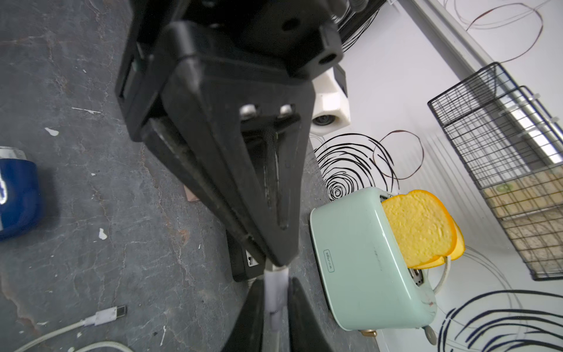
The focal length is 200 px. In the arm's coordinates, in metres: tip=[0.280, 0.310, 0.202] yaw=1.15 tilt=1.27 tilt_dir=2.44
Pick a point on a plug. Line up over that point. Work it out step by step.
Plug: pixel (276, 301)
Going straight down, the gripper lands at: (155, 321)
Gap right in the image ≈ -0.004 m
Gap up in the image ≈ -0.006 m (measured in the arm's xy plane; from this camera angle, the point appears above the landing spot)
Image right, in the arm's axes = (cos(yaw), sin(yaw)) = (cos(1.15), sin(1.15)) = (0.408, 0.913)
Image up, in the arm's axes = (-sin(yaw), cos(yaw)) = (-0.913, 0.408)
Move = gap right * image right + gap up * image up = -0.004 * (0.408, 0.913) + (-0.006) * (-0.913, 0.408) = (0.004, -0.006) m
New position = tip + move = (0.280, 0.310) + (0.004, -0.006) = (0.284, 0.304) m
Distance to move = sqrt(0.004^2 + (-0.006)^2) = 0.007 m
Already lined up (within 0.02 m)? 0.007 < 0.02, so yes
